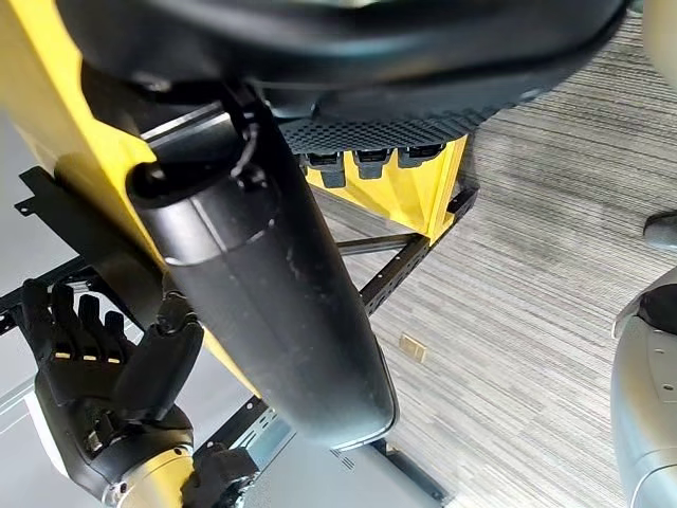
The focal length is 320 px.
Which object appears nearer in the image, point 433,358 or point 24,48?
point 24,48

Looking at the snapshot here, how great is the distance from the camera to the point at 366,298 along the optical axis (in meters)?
0.53

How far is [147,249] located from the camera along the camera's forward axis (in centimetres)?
32.1

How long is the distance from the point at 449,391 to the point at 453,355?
225 millimetres

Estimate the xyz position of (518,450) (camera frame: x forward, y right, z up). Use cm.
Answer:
(113.0, 65.1, -66.4)

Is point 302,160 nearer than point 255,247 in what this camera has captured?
No

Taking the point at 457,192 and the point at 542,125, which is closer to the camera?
the point at 542,125

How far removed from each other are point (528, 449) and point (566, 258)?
2.583 feet

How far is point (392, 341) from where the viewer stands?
1.30 metres

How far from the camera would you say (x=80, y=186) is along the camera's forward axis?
0.32 meters

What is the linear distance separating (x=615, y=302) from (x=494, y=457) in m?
0.91

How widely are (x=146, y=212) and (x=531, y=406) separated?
1.20 m

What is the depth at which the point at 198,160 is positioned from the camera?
58 mm

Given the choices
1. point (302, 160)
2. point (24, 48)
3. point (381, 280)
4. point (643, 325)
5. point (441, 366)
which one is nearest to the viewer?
point (302, 160)

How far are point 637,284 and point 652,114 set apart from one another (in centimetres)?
31.7

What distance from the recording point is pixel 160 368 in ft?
0.76

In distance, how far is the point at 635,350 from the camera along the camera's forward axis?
11.57 inches

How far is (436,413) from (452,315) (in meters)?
0.62

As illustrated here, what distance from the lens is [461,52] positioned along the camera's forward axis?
0.05 meters

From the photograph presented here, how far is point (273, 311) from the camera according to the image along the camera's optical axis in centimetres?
7.2

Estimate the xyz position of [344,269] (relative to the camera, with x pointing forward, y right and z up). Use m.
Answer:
(0.085, 0.002, -0.001)

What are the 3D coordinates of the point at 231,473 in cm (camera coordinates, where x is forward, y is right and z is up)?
(22.8, -7.5, -15.0)

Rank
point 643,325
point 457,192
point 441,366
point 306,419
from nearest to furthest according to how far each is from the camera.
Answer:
1. point 306,419
2. point 643,325
3. point 457,192
4. point 441,366
